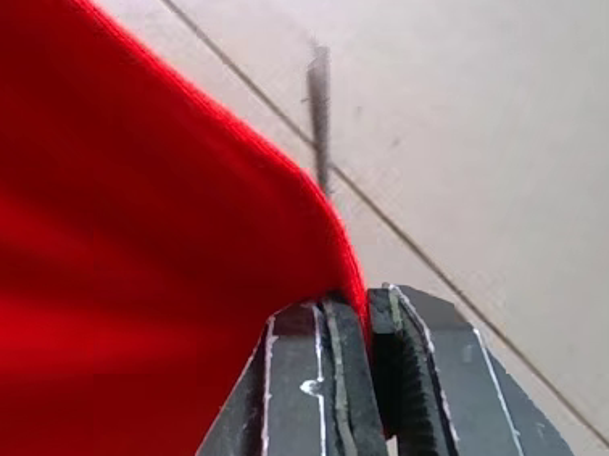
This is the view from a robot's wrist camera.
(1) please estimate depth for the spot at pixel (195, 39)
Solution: approx. 0.159 meters
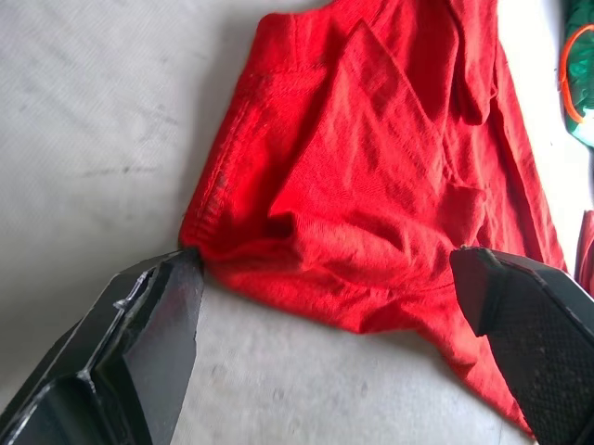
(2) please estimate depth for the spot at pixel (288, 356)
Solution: approx. 0.116 meters
